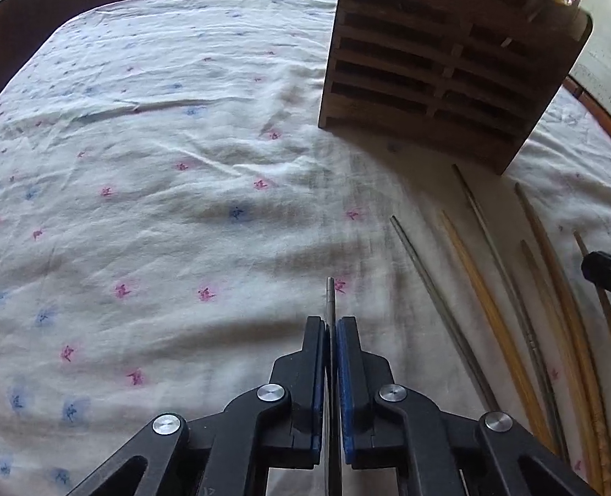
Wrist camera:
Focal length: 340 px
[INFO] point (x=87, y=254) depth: 5 inches
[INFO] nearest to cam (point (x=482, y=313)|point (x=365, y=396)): Point (x=365, y=396)
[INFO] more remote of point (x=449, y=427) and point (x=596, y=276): Point (x=596, y=276)
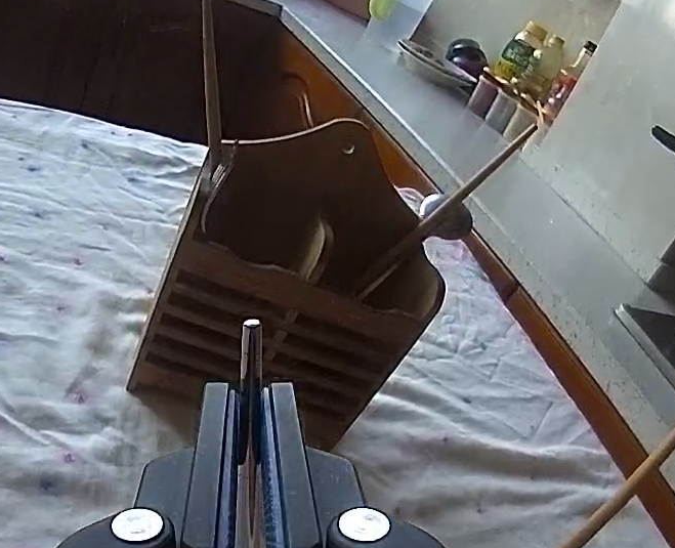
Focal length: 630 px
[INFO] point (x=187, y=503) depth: 3 inches
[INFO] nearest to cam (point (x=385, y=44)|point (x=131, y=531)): Point (x=131, y=531)
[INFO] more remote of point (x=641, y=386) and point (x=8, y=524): Point (x=641, y=386)
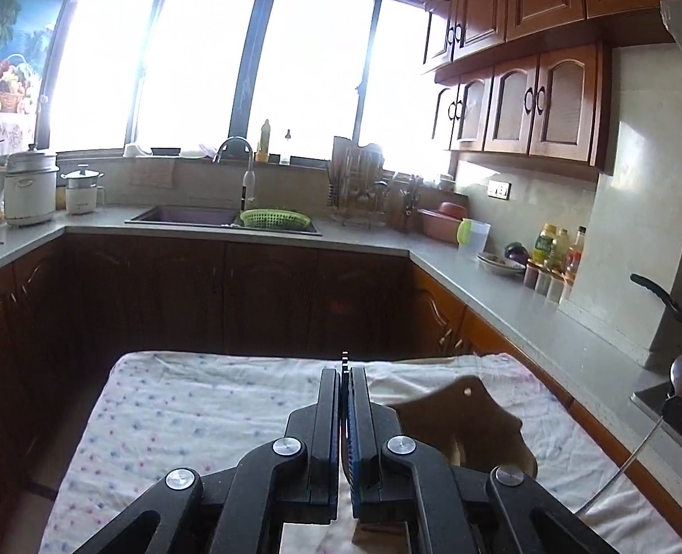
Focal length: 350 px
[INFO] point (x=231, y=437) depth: 15 inches
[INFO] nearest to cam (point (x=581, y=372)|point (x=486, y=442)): Point (x=486, y=442)
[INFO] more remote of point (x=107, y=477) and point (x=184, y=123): Point (x=184, y=123)
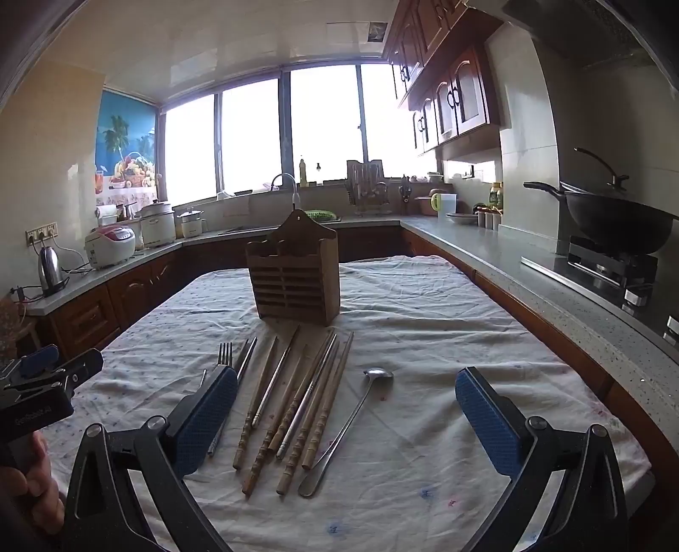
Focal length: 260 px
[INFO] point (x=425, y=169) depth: 78 inches
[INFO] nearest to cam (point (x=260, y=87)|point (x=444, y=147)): Point (x=444, y=147)
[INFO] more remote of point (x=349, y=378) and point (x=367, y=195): Point (x=367, y=195)
